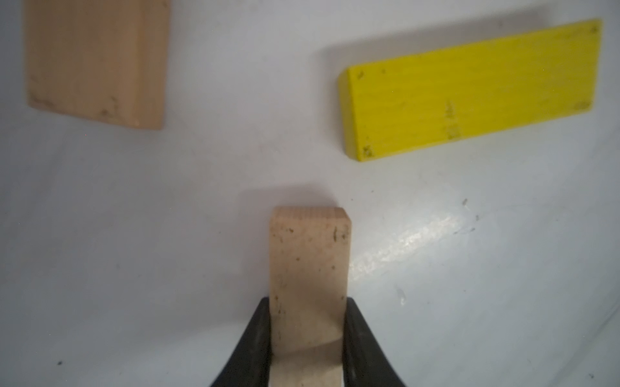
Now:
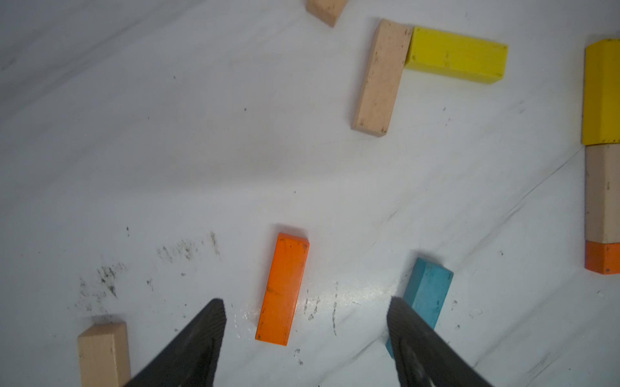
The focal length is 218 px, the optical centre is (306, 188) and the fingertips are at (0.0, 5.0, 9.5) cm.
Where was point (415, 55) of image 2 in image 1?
[368, 143]
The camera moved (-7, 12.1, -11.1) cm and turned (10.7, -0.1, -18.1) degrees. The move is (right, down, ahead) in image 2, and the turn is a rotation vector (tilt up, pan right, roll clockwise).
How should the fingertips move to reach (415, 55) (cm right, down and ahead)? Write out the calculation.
Same point in image 1: (368, 143)
Lens distortion: small
Without the rotation = (368, 143) rotated by (-10.7, 0.1, 18.1) degrees = (372, 205)
Shift in y = 205 - 55 = 150 px
Pixels from centre = 205 - 188 = 17 px
Depth = (focal length * move down - pixels from centre * move ahead) / shift = (218 * 12.1 - 17 * (-11.1)) / 150 = (2637.8 - (-188.7)) / 150 = 2826.5 / 150 = 18.8 cm
Right of the camera ≈ 9.4 cm
Down from the camera ≈ -10.7 cm
Offset = (right, down, depth) - fingertips = (9.4, -10.7, 18.8) - (0.0, 5.0, 9.5) = (9.4, -15.7, 9.3) cm
Would the fingertips close on that exact spot? no
